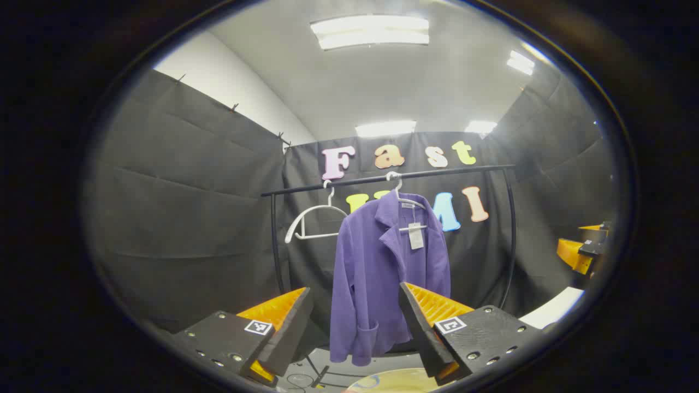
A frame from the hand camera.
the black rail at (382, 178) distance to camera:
546 mm
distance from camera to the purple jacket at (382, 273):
435 mm
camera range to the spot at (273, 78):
1825 mm
